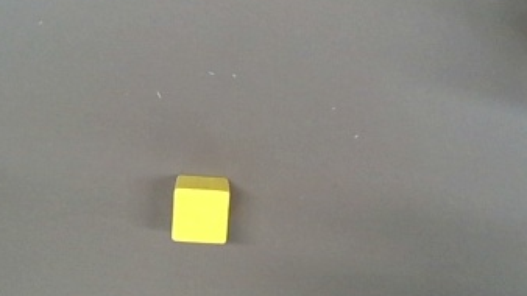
- the yellow block distance from viewpoint: 21.3 inches
- object width the yellow block: 2.0 inches
